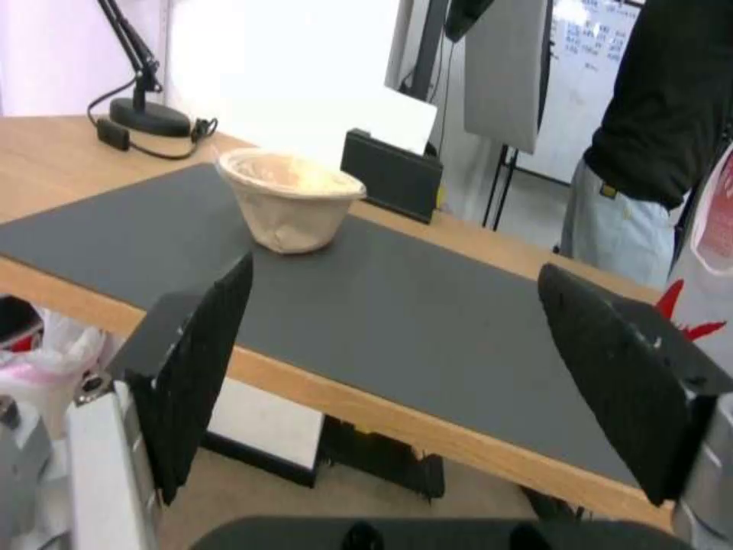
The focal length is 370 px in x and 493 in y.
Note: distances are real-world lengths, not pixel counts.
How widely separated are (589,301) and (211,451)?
1329mm

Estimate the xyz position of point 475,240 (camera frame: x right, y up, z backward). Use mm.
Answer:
(224, 57, -762)

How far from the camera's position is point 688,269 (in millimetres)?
431

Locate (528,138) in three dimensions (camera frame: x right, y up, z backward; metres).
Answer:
(0.830, 0.531, -1.886)

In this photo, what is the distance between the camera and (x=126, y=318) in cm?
28.8

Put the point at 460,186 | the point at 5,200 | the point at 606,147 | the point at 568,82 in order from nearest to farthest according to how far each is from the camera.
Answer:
the point at 5,200, the point at 606,147, the point at 568,82, the point at 460,186

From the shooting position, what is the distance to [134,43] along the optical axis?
26.79 inches

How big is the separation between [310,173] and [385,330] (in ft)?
0.791

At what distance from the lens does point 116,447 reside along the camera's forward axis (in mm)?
65

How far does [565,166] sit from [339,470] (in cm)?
239.4

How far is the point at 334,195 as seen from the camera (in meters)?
0.411

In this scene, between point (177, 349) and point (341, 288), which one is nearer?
point (177, 349)

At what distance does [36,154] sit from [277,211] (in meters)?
0.327

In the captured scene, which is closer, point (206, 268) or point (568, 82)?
point (206, 268)

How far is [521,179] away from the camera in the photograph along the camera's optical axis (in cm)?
303.3

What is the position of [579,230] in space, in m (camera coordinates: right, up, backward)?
(0.808, 0.134, -1.393)

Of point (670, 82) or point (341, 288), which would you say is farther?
point (670, 82)

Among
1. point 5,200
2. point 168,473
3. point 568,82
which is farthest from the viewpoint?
point 568,82

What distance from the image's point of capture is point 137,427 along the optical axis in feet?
0.245

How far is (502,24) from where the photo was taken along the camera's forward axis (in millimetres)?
1720

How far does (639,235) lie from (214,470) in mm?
1517

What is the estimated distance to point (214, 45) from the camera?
0.871 metres

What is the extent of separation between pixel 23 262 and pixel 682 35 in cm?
157.1
